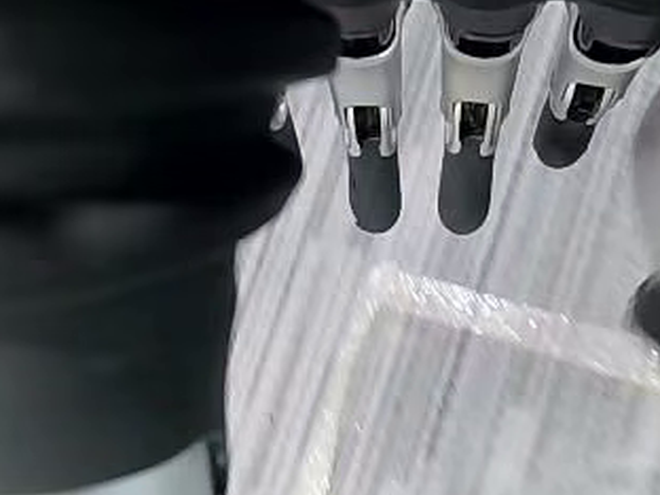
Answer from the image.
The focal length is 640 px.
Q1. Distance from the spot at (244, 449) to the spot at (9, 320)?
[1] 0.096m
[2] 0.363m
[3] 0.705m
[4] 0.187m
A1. 3

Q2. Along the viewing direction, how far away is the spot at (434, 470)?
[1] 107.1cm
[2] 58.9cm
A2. 2

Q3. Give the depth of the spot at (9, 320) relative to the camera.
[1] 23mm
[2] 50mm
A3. 2

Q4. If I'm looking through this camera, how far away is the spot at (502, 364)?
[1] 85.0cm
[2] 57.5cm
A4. 2

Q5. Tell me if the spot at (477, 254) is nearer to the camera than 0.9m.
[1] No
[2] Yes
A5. 2

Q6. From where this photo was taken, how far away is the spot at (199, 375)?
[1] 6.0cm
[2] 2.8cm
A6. 1

